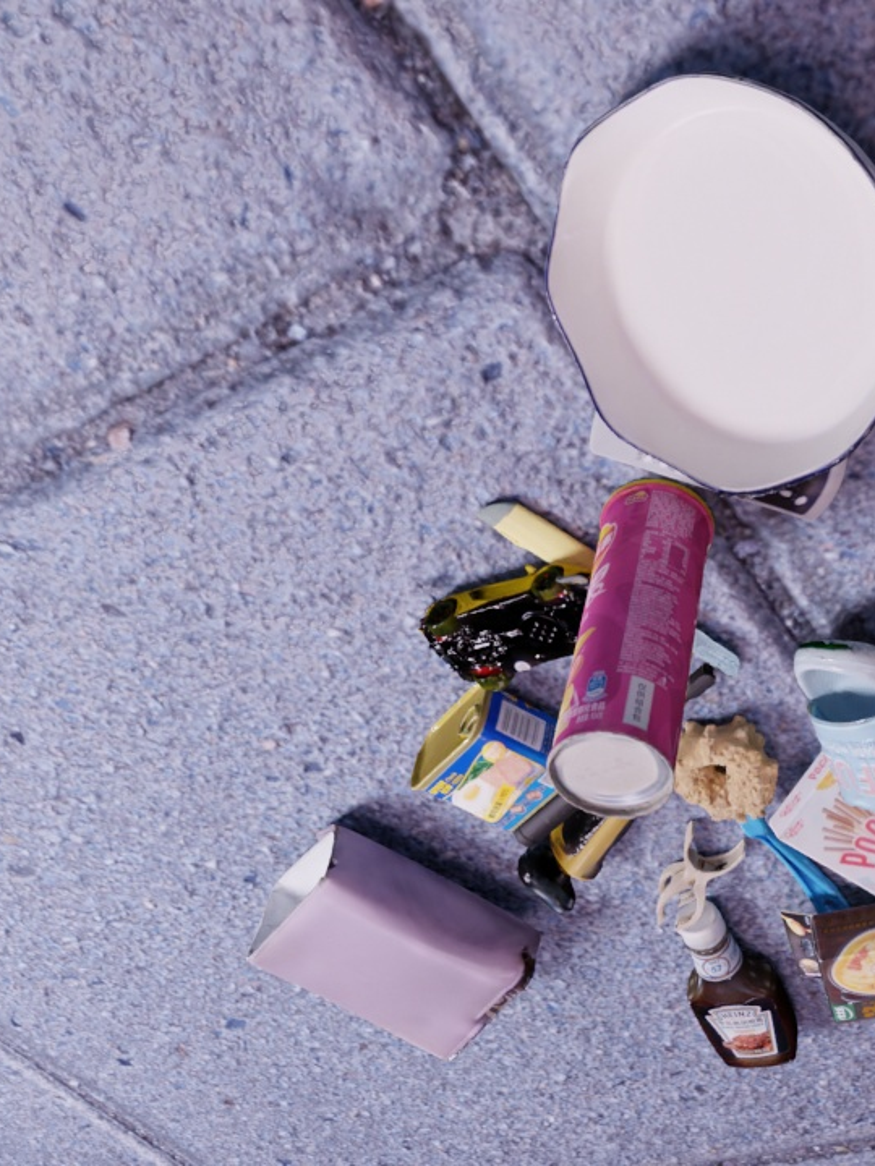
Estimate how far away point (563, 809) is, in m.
1.043
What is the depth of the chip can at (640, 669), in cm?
85.8
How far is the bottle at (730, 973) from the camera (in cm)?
124.2
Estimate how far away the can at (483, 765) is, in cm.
107.0
